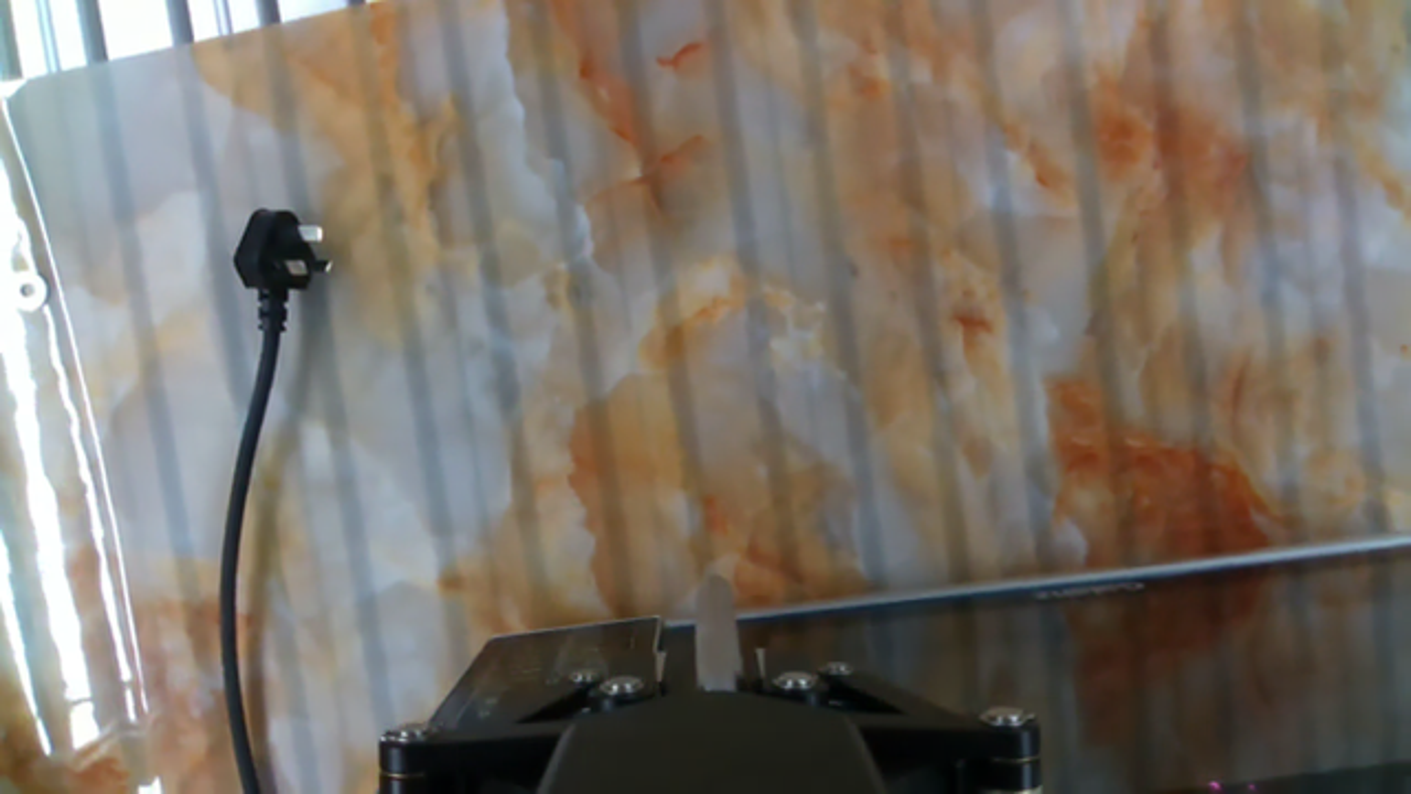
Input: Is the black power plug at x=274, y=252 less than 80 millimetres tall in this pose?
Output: Yep
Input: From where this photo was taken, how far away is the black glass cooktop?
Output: I'd say 483 millimetres.
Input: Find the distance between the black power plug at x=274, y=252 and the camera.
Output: Roughly 435 millimetres from the viewpoint.
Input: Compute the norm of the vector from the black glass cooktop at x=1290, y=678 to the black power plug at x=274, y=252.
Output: About 513 millimetres, straight-line.
